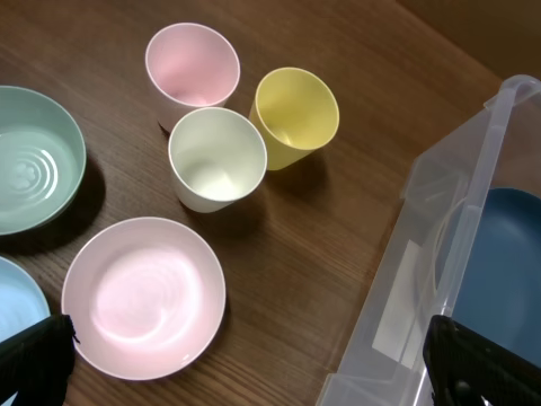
[INFO] true distance the spot at <457, 361> to the spot at <176, 249>: 261 mm
[INFO] the spot at <196, 126> observed depth: 297 mm
[INFO] the spot at <457, 361>-to-spot at <246, 140> depth gap: 222 mm
[INFO] the spot at <92, 204> depth (from camera): 317 mm
[INFO] depth to the spot at <234, 332>: 326 mm
[INFO] the spot at <176, 249> camera distance: 313 mm
[INFO] spatial distance the spot at <92, 204> to the spot at <246, 140>: 148 mm
[INFO] the spot at <234, 332> ↔ the spot at <196, 126> distance: 182 mm
